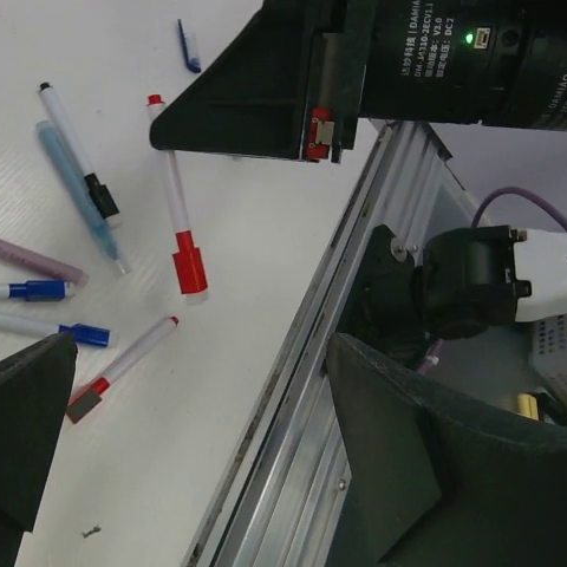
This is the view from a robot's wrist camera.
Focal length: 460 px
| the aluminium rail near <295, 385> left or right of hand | right |
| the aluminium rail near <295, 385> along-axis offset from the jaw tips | 10.9 cm |
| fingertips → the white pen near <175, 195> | 12.4 cm |
